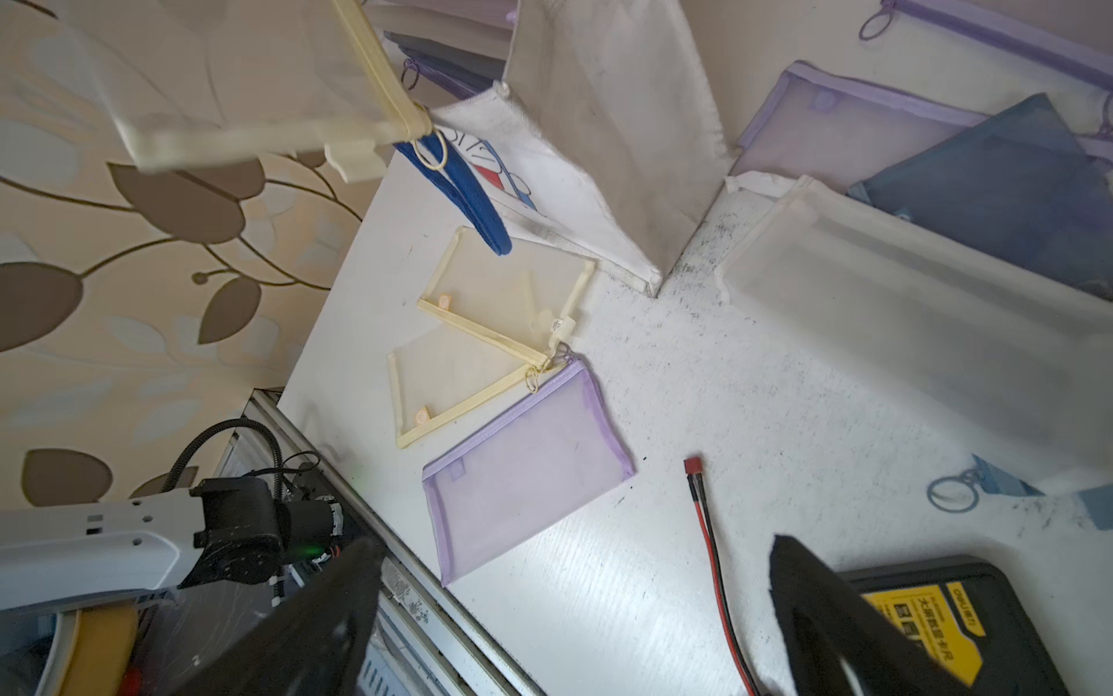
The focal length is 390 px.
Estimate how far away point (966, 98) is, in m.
0.297
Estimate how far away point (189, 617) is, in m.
0.608
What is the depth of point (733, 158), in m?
0.359
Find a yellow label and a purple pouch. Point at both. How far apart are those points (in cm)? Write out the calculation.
Yellow label: at (913, 607), depth ~ 22.6 cm
Purple pouch: at (546, 457), depth ~ 38.2 cm
Gap across the image ~ 22.3 cm
Depth gap = 38.2 - 22.6 = 15.6 cm
Distance = sqrt(gap across the image**2 + depth gap**2) = sqrt(22.3**2 + 15.6**2) = 27.2 cm
